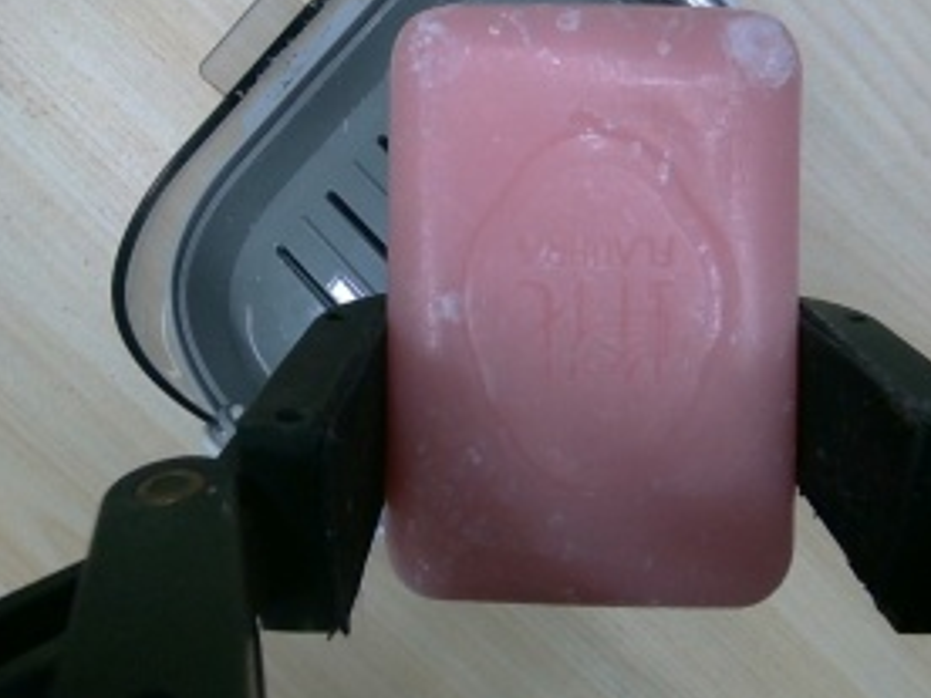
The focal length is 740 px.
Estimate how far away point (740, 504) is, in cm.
8.7
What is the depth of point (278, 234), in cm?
16.0
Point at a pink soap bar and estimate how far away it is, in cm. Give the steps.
Position in the image: (591, 301)
Edges: (593, 8), (593, 601)
Span in the image = 601 − 8 = 593 px
Actual span ≈ 7.0 cm
Depth = focal length × actual span ÷ span in the image = 740 × 7.0 ÷ 593 = 8.7 cm
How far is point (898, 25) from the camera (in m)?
0.181
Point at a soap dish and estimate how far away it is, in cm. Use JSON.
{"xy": [254, 244], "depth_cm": 16.1}
